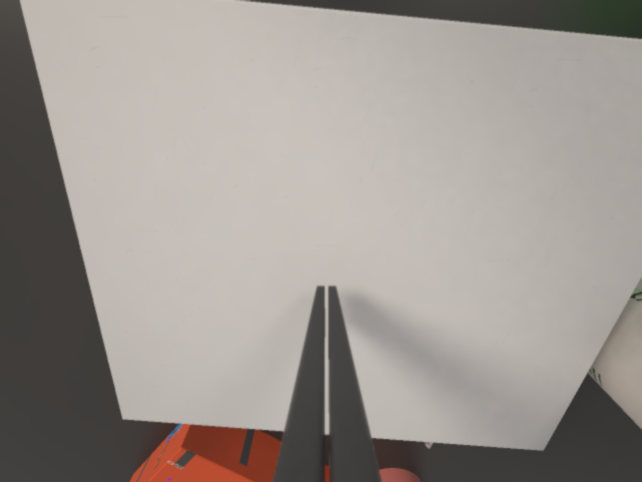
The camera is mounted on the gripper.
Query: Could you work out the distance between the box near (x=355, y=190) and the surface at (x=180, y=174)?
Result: 7 centimetres
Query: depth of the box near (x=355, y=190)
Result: 13 centimetres
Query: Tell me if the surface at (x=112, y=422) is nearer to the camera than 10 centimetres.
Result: Nope
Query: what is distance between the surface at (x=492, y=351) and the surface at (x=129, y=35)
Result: 21 centimetres
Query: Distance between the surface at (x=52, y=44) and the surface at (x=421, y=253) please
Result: 16 centimetres
